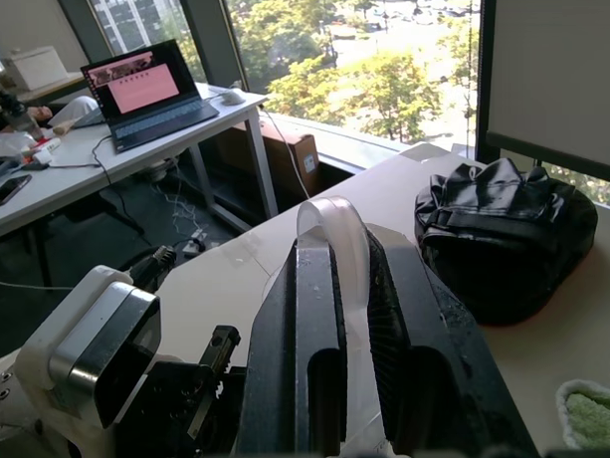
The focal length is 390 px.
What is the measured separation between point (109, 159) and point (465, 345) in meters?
1.078

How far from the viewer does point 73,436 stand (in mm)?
142

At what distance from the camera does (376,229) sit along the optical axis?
0.096 meters

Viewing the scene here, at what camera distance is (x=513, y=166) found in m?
0.517

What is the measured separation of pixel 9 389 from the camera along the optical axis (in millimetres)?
169

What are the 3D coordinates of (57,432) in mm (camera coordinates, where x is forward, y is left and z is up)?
(154, 97, -80)

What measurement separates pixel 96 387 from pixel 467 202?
1.469ft

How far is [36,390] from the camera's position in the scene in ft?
0.412

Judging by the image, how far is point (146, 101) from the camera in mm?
1098

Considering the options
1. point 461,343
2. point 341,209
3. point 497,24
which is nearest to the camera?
point 461,343

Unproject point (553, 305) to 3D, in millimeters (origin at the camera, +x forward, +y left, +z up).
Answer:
(425, -265, -81)

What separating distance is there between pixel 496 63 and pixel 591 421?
1.428ft

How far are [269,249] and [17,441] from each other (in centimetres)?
42.4

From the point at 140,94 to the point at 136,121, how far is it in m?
0.077

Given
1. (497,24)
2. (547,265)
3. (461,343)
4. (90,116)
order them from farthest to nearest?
(90,116)
(497,24)
(547,265)
(461,343)

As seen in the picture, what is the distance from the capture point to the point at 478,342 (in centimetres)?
6.5

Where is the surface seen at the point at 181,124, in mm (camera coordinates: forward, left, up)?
(1043, 328, 276)

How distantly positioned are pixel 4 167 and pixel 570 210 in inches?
49.97

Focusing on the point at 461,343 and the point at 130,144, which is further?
the point at 130,144

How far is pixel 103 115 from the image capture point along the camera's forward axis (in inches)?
42.74

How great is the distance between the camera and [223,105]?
3.631ft

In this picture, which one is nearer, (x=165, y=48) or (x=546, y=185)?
(x=546, y=185)

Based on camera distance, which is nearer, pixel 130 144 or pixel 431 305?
pixel 431 305
